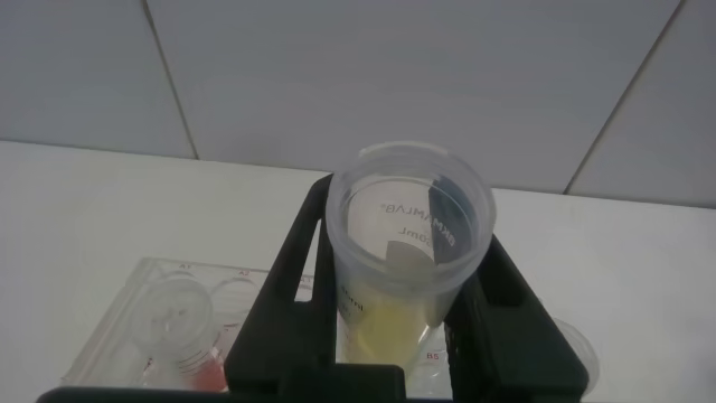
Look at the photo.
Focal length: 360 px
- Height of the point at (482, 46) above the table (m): 0.144
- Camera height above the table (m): 0.259
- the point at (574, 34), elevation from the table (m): 0.157
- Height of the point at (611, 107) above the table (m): 0.100
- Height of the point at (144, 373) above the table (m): 0.000
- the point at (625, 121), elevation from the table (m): 0.088
